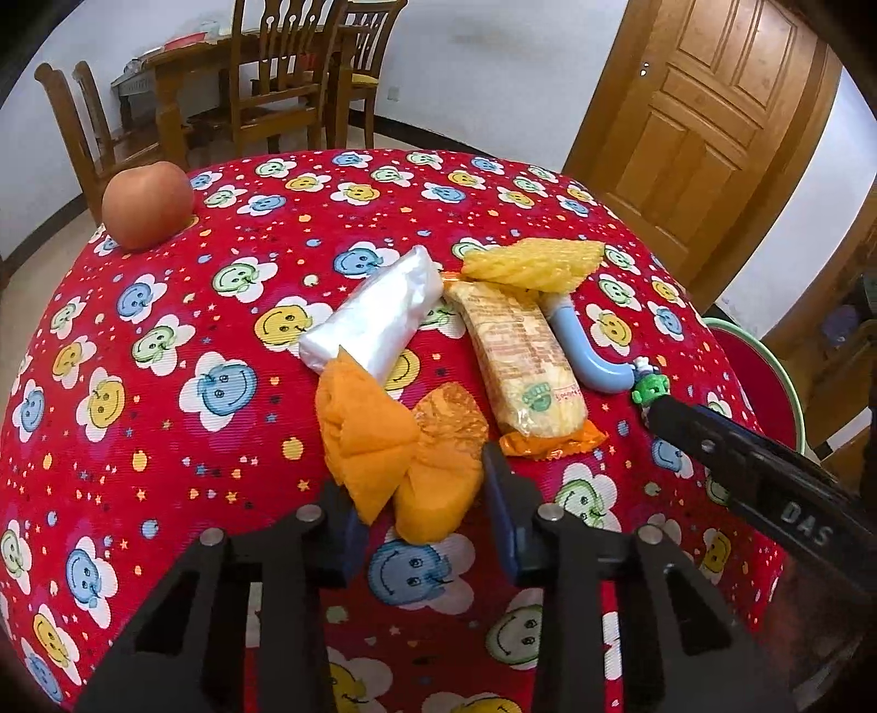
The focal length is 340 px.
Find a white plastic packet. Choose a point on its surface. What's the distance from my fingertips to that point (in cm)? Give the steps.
Where the fingertips would meet: at (434, 450), depth ~ 13.1 cm
White plastic packet: at (379, 318), depth ~ 13.3 cm
Ahead = object depth - fingertip depth = 13.3 - 13.1 = 0.2 cm
Right of the fingertips ~ -2.2 cm
Down from the fingertips ~ -5.3 cm
Straight-line distance = sqrt(ahead**2 + right**2 + down**2) = sqrt(0.2**2 + (-2.2)**2 + (-5.3)**2) = 5.7 cm
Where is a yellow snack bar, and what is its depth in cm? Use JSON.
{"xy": [521, 361], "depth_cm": 13.5}
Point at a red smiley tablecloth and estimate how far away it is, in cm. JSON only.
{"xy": [164, 351], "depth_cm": 12.7}
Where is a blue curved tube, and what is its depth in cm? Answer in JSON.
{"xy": [580, 351], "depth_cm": 15.6}
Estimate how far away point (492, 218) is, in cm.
24.3
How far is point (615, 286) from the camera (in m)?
0.224
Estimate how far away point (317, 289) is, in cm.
16.6
